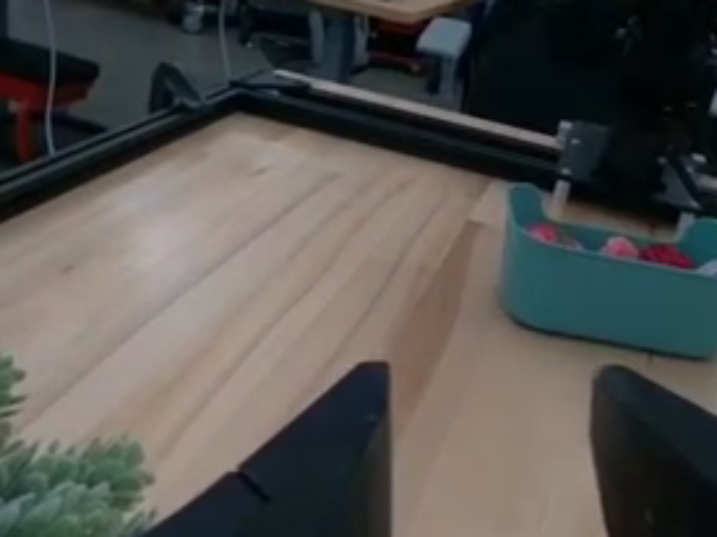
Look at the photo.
> The spot at pixel <97, 301> — depth, in millimeters?
456
> Give the depth of the spot at pixel <225, 50> relative to the camera. Use millimeters.
3901
> What distance separates the spot at pixel <350, 507> from the camera, in millimeters?
73
> Where along the depth axis is the spot at pixel <202, 202>, counting from the camera, in millimeters?
600
> How much distance lies between the spot at pixel <97, 301> and the spot at pixel <27, 89>, point to point, in millimeters?
2448
> Of the spot at pixel <530, 209> and the spot at pixel <269, 29>, which one is farther from the camera?
spot at pixel <269, 29>
